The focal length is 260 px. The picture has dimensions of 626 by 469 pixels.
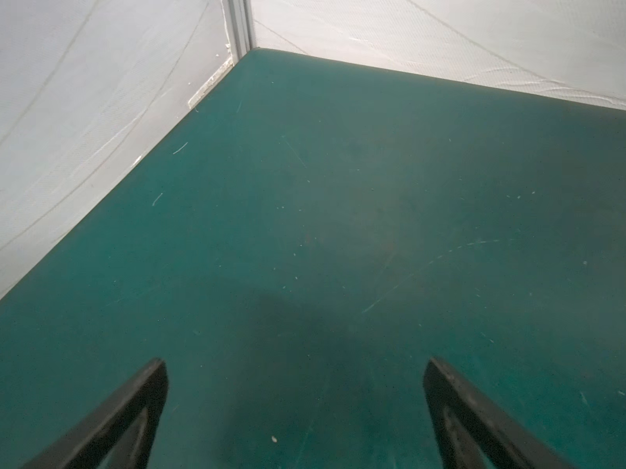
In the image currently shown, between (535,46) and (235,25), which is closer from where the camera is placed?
(535,46)

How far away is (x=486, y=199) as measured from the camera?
0.778 ft

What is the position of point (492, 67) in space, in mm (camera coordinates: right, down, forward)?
(221, -194, 338)

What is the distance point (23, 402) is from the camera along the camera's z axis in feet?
0.473

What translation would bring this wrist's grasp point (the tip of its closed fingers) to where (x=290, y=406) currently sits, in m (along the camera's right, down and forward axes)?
(-0.005, 0.043, 0.055)

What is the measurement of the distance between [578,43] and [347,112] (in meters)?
0.252

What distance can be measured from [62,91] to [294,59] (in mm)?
280

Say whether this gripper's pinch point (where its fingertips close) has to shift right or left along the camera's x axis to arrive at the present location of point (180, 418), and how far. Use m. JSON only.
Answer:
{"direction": "left", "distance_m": 0.067}

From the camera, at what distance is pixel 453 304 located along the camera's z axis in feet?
0.612

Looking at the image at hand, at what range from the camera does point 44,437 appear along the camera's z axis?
5.38 inches

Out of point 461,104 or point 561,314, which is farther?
point 461,104

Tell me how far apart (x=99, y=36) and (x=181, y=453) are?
12.24 inches

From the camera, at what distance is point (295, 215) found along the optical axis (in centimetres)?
22.3

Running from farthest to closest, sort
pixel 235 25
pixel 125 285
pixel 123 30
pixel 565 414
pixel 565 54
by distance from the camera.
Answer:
1. pixel 235 25
2. pixel 565 54
3. pixel 123 30
4. pixel 125 285
5. pixel 565 414

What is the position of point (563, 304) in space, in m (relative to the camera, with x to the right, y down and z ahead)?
(0.165, 0.043, 0.189)

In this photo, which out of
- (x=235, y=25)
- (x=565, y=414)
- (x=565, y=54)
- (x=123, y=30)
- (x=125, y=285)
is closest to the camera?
(x=565, y=414)

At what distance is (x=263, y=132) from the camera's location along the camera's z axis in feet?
0.925

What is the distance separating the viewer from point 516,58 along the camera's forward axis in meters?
0.324

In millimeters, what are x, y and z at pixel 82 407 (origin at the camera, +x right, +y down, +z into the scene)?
(-133, 93, 144)

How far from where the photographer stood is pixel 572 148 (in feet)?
0.905

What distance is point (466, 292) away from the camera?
0.191 meters

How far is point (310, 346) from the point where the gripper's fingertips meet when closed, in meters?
0.075

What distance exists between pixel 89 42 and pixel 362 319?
311 millimetres

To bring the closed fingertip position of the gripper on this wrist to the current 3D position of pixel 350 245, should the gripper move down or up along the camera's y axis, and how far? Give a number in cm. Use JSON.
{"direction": "up", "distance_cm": 4.0}

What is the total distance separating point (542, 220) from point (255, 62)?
37.6cm

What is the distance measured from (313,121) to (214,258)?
183 mm

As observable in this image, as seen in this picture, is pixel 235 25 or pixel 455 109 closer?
pixel 455 109
